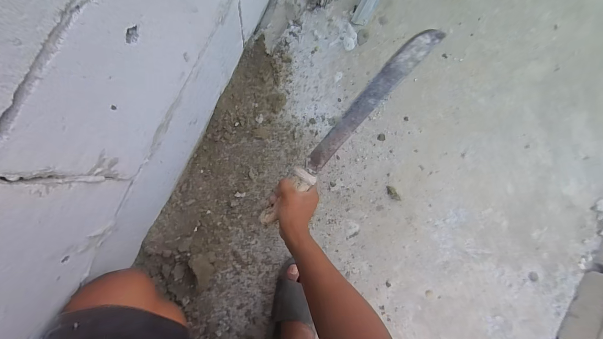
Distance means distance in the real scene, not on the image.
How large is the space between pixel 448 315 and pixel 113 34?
80.7cm

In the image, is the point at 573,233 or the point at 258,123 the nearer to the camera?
the point at 258,123

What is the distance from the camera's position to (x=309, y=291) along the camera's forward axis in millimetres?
408

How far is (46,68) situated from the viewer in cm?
16.8

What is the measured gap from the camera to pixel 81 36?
181 millimetres

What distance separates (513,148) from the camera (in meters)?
0.69

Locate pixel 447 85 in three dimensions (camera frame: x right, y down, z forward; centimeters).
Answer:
(37.3, -21.6, 69.3)

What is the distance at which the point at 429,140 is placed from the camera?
0.67m

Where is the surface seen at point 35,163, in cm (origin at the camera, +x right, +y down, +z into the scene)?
(-18.9, -0.4, 19.3)

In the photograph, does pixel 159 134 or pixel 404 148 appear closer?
pixel 159 134

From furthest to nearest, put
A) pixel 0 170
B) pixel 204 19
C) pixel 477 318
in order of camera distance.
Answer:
1. pixel 477 318
2. pixel 204 19
3. pixel 0 170

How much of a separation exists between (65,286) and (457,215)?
74.4 centimetres

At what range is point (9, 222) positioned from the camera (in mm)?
193

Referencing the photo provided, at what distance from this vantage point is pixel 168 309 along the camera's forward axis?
1.174 ft

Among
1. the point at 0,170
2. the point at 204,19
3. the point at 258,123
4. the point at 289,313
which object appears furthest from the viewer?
the point at 258,123

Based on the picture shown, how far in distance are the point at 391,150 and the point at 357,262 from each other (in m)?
0.28

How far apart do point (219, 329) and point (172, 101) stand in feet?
1.59

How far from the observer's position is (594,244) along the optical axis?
0.71 m

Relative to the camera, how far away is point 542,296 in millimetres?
698

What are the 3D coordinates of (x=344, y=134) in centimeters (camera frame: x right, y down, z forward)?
(7.5, -5.9, 46.5)

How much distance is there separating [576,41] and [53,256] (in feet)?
3.93

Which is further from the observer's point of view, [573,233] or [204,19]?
[573,233]

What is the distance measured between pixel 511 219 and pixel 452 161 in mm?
208
